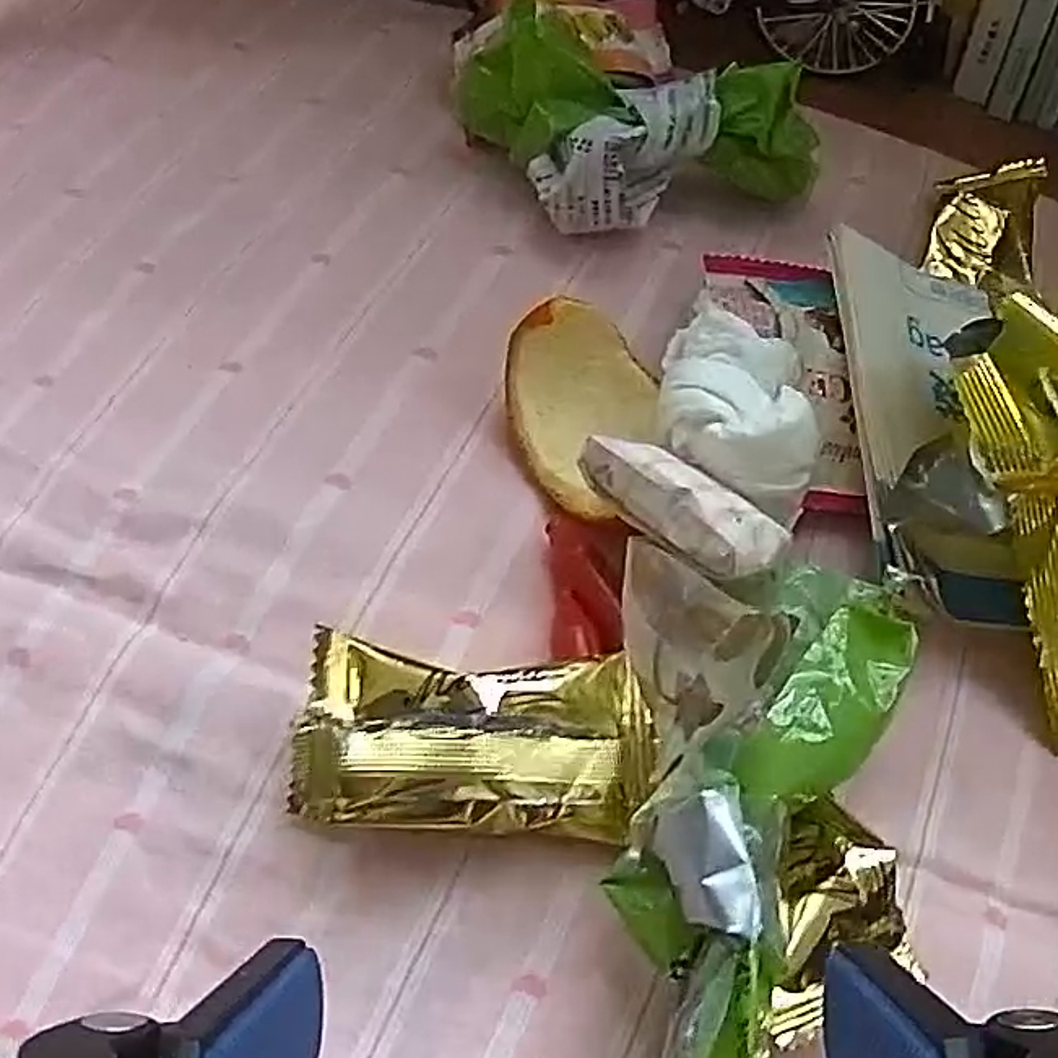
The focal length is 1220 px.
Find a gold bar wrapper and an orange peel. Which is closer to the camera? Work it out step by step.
Gold bar wrapper: at (463, 753), depth: about 22.5 cm
Orange peel: at (574, 395), depth: about 29.1 cm
Depths: 22.5 < 29.1
Closer: gold bar wrapper
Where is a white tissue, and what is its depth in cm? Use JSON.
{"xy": [737, 408], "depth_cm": 26.3}
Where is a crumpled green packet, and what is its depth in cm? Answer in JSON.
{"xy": [592, 101], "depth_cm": 33.2}
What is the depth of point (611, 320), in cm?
32.6
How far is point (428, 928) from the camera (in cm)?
23.3
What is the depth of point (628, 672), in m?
0.243
